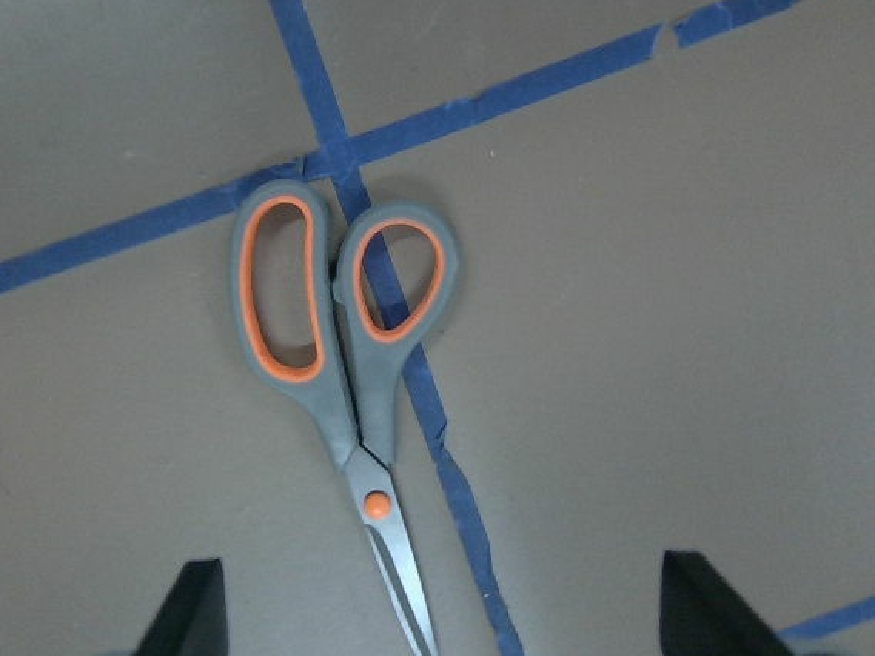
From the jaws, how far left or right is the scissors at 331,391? My estimate is 31 millimetres left.
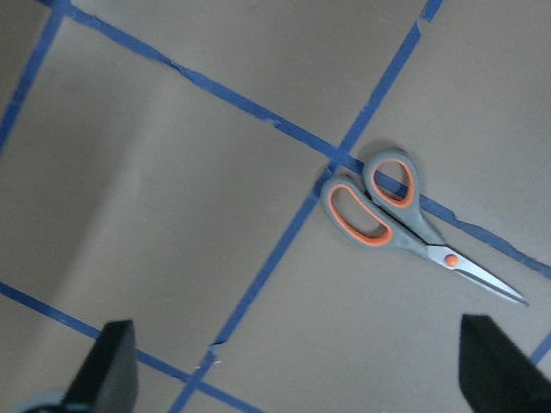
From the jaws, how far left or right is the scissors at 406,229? My estimate is 107 millimetres right.
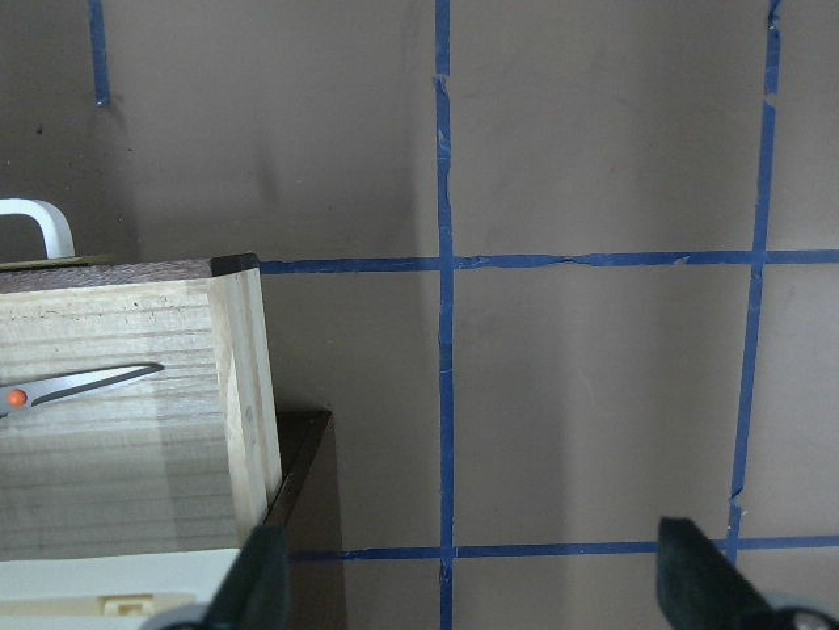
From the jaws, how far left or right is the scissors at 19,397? My estimate is 242 millimetres left.
